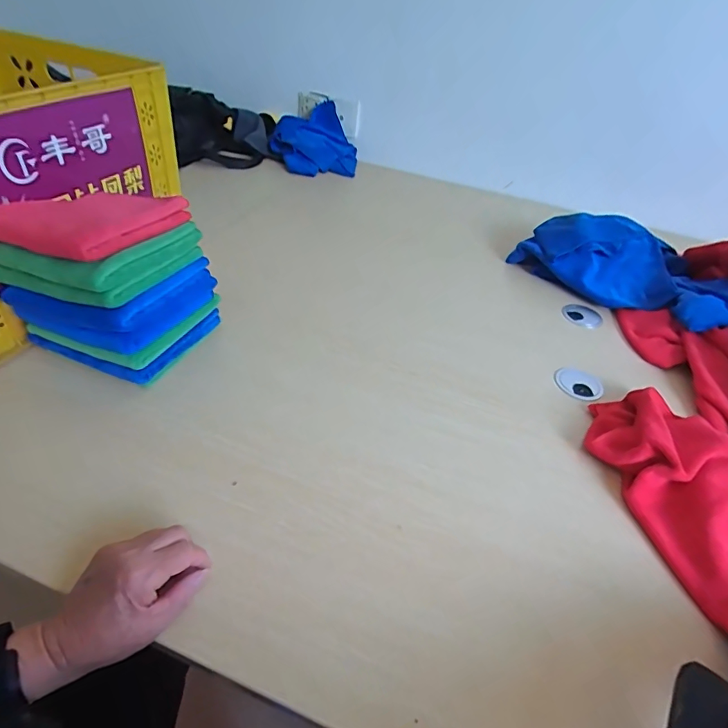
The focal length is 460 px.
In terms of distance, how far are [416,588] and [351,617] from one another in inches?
2.56

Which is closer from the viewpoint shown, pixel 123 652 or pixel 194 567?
pixel 123 652

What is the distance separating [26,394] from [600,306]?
935mm

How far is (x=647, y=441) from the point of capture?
54.0cm

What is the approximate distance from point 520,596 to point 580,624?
0.052 m

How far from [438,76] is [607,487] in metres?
1.371

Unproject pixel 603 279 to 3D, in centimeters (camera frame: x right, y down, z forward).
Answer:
(45.6, -16.2, 88.0)

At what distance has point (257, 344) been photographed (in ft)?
2.209

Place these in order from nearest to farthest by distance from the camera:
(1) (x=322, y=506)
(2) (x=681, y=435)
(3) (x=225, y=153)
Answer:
1. (1) (x=322, y=506)
2. (2) (x=681, y=435)
3. (3) (x=225, y=153)

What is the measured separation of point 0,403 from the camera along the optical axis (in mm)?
579

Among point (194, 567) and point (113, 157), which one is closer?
point (194, 567)

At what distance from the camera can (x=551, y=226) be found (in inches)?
37.44

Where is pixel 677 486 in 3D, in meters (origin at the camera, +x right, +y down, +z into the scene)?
(0.355, 0.138, 0.522)

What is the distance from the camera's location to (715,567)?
45.5cm

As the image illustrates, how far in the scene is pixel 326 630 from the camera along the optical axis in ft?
1.316

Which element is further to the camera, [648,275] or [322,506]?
[648,275]

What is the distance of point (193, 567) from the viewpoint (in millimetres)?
404

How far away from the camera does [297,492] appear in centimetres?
49.7

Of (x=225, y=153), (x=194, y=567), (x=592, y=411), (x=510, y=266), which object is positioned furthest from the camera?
(x=225, y=153)

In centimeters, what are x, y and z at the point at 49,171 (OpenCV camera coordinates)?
(-41.0, -25.0, 60.1)

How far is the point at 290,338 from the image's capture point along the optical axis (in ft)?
2.249

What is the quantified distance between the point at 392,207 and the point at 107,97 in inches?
24.03

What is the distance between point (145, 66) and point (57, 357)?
0.457m
